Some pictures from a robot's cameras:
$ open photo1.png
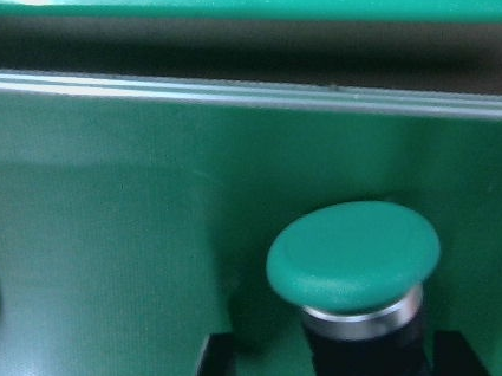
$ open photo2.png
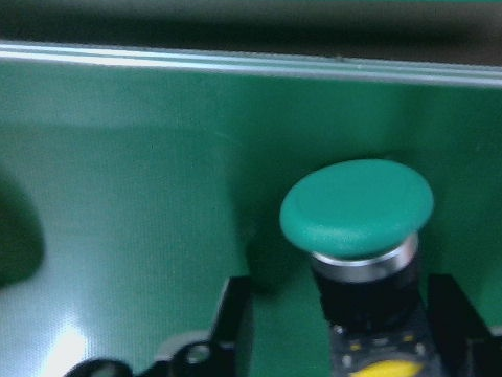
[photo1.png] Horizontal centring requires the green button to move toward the left.
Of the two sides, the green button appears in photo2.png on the right.
